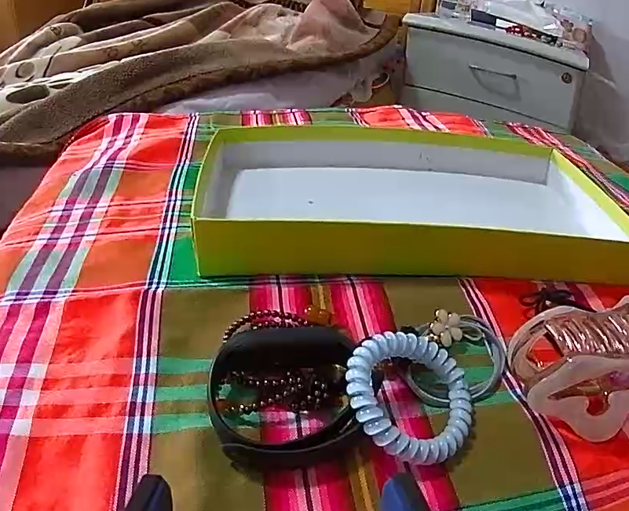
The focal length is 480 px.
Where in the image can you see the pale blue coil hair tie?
[408, 397]

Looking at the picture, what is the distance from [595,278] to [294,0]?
1123 millimetres

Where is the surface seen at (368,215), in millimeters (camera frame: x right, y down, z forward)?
(34, -26, 307)

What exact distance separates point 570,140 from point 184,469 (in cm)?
55.7

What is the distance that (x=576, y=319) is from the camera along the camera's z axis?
172 millimetres

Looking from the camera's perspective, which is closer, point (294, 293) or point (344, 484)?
point (344, 484)

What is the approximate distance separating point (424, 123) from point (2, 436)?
44.5 cm

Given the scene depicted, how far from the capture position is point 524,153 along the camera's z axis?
0.380 meters

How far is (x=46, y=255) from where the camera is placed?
262mm

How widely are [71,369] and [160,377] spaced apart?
0.138 ft

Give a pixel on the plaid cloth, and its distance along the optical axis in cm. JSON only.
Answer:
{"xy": [32, 370], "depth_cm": 18.3}

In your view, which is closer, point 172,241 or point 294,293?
point 294,293

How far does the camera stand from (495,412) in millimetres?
180

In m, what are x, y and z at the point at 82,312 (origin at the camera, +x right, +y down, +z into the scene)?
(-0.113, 0.025, 0.217)

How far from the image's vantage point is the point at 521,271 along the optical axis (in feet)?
0.856

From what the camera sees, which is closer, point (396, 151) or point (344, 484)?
point (344, 484)

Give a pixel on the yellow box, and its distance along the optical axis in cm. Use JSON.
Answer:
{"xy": [408, 248], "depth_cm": 24.6}

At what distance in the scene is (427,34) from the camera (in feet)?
3.141

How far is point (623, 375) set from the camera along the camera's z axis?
0.582 feet

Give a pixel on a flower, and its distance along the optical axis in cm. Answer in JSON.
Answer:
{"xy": [449, 331], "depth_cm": 21.1}

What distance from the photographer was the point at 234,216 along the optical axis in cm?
30.1

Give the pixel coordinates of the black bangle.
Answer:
[283, 392]
